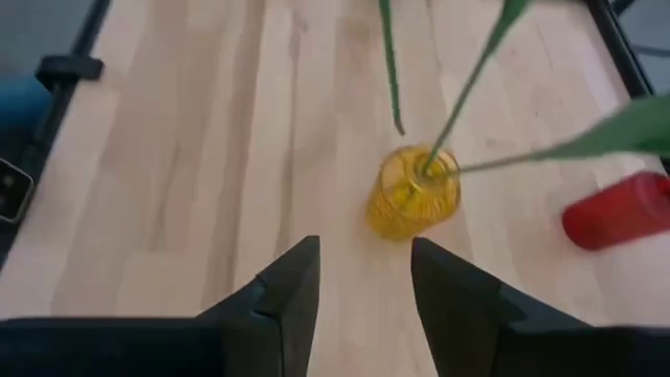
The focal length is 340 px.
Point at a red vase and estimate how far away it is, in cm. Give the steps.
Pixel: (622, 215)
Edge pixels: (611, 185), (627, 241)
Size in pixels = √((627 - 611)² + (241 - 185)²) = 58 px
Actual size ≈ 5.7 cm
Depth = focal length × actual size / size in pixels = 340 × 5.7 / 58 = 33.4 cm
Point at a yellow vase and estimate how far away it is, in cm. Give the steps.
Pixel: (415, 199)
Edge pixels: (372, 193), (459, 193)
Size in pixels = 459 - 372 = 87 px
Actual size ≈ 7.2 cm
Depth = focal length × actual size / size in pixels = 340 × 7.2 / 87 = 28.1 cm
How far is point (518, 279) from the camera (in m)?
0.35
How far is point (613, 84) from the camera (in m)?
0.50
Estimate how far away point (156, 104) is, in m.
0.36
